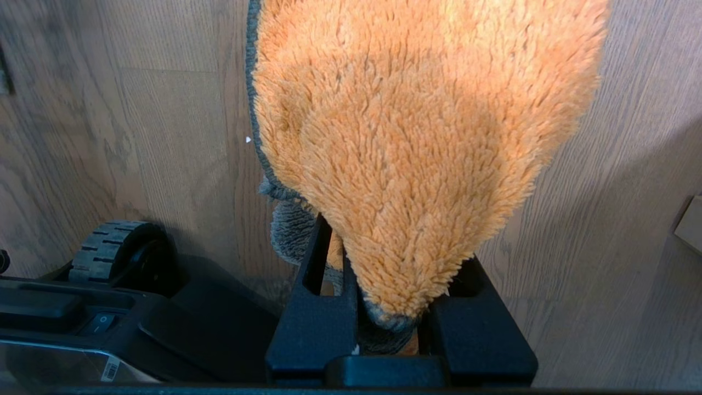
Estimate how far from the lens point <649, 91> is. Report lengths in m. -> Somewhere near 0.378 metres.
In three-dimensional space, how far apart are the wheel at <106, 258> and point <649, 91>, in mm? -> The distance is about 652 millimetres.
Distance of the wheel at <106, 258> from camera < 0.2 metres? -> No.
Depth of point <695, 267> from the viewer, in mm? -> The depth is 473 millimetres.
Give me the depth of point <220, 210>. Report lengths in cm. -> Its depth is about 50.3 centimetres.
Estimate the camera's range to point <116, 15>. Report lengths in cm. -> The camera is 40.5 centimetres from point <116, 15>.
